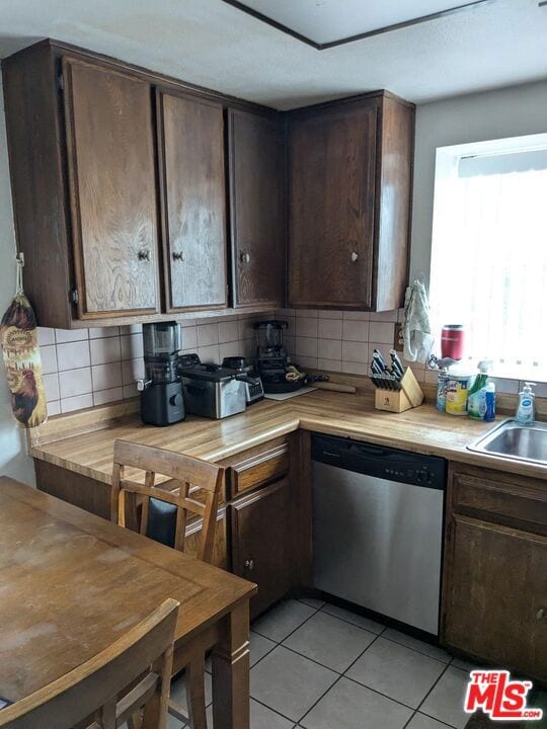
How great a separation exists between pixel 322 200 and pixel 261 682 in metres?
1.95

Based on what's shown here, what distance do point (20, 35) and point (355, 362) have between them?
1.93m

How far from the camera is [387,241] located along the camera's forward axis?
2430 millimetres

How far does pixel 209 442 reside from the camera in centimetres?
208

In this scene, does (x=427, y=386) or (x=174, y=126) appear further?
(x=427, y=386)

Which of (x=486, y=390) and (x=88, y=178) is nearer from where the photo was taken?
(x=88, y=178)

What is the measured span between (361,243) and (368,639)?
1.63 m

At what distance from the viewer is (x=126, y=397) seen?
7.90 ft

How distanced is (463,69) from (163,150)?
1114 mm

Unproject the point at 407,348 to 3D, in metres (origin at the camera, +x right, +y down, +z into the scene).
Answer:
(0.62, -0.07, 2.59)

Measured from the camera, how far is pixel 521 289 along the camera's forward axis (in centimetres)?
243

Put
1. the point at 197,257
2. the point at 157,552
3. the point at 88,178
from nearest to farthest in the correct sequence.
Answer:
1. the point at 157,552
2. the point at 88,178
3. the point at 197,257

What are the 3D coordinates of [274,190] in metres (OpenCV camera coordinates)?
(0.00, -0.80, 2.58)

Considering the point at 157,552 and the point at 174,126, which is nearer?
the point at 157,552

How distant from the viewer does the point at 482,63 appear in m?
1.93

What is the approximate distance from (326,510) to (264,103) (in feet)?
5.78

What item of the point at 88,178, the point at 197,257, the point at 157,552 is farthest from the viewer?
the point at 197,257

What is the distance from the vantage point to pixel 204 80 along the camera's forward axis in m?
2.10

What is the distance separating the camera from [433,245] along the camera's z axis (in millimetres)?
2525

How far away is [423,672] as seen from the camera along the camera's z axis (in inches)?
81.3

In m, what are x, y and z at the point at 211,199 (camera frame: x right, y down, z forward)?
(-0.25, -0.67, 2.28)

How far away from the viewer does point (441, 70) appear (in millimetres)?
2004

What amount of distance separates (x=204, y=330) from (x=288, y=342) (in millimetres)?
566
